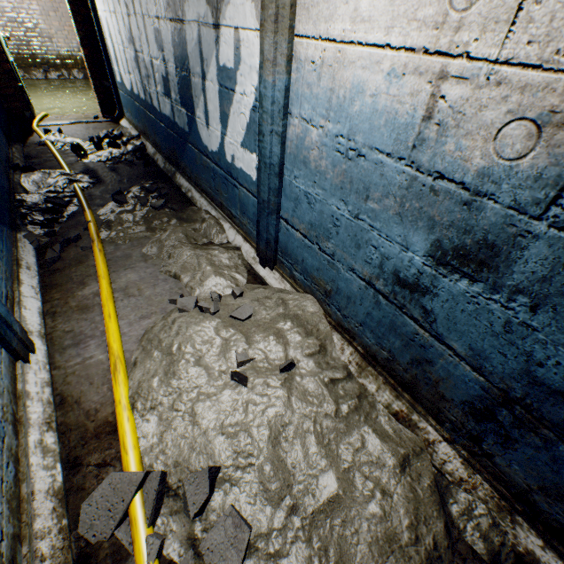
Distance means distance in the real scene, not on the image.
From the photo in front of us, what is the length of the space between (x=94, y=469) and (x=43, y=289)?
1.50m

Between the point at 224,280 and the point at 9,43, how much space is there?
34.3 ft

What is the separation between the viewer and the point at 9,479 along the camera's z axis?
1.10 m

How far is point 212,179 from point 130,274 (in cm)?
121

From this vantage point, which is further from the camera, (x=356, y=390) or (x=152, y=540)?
(x=356, y=390)

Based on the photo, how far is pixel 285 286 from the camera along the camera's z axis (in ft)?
7.36

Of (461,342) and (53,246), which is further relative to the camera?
(53,246)

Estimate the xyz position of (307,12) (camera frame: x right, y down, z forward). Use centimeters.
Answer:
(11, -121, 127)

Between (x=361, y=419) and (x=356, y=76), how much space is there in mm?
1662

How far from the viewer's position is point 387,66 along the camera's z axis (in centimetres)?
107

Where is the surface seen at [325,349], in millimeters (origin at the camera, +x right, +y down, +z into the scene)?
(286, 442, 1852)

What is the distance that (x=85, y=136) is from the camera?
15.8 ft

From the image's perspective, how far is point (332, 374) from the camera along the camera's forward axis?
1755mm

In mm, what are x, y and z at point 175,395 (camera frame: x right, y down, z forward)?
(-587, 625, 1559)

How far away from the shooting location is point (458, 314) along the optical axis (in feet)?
3.83

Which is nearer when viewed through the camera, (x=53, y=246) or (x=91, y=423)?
(x=91, y=423)

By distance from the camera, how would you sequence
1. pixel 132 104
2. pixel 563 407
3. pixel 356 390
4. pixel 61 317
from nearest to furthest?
pixel 563 407, pixel 356 390, pixel 61 317, pixel 132 104

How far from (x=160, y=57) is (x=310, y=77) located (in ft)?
7.83

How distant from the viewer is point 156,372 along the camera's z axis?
1.63 meters

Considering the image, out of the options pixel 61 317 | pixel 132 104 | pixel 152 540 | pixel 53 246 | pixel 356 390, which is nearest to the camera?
pixel 152 540

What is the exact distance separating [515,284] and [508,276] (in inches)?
1.3

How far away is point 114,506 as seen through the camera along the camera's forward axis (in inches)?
47.8

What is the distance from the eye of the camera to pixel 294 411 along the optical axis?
1461mm
